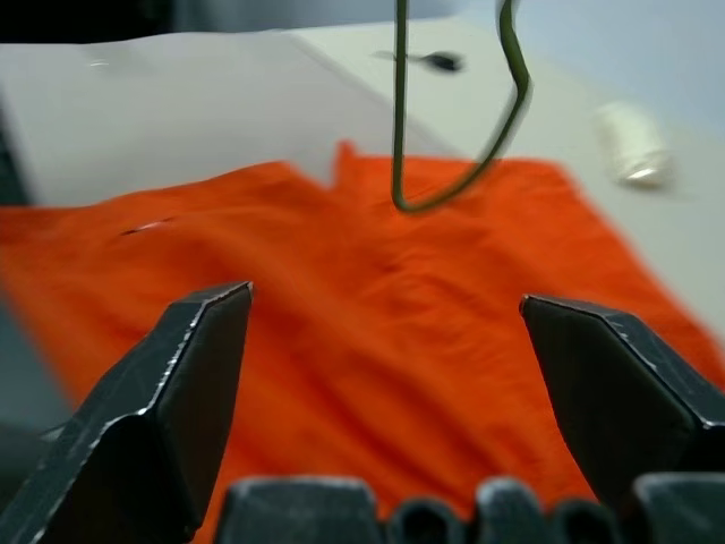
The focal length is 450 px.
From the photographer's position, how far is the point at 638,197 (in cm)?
44.0

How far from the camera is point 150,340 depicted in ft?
0.22

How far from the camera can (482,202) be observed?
0.38 m

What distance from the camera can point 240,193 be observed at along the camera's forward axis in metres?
0.35

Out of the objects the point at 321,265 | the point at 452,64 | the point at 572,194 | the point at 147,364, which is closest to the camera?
the point at 147,364

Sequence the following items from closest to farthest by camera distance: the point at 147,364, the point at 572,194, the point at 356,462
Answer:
the point at 147,364 → the point at 356,462 → the point at 572,194

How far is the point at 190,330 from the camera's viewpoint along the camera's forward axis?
70mm

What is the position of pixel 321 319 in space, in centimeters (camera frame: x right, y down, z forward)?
(-2.0, 2.9, 26.1)

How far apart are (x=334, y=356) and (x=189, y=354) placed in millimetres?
182

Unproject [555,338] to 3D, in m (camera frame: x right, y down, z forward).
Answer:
(0.040, 0.014, 0.089)

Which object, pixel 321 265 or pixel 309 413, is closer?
pixel 309 413

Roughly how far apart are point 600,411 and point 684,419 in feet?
0.05

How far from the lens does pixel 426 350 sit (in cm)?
26.2

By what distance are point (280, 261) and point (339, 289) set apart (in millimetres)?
44

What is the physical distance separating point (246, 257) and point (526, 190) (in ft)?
0.86

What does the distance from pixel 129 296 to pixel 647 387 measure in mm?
261

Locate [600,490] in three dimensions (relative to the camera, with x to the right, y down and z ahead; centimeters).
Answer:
(4.0, 3.6, 7.3)

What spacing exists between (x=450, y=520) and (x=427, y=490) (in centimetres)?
16.6

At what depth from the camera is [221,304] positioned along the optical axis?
8.1cm

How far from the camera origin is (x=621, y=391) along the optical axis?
0.07m

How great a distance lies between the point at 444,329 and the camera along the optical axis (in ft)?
0.91

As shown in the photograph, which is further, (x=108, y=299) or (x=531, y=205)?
(x=531, y=205)

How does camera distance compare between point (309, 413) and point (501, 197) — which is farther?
point (501, 197)
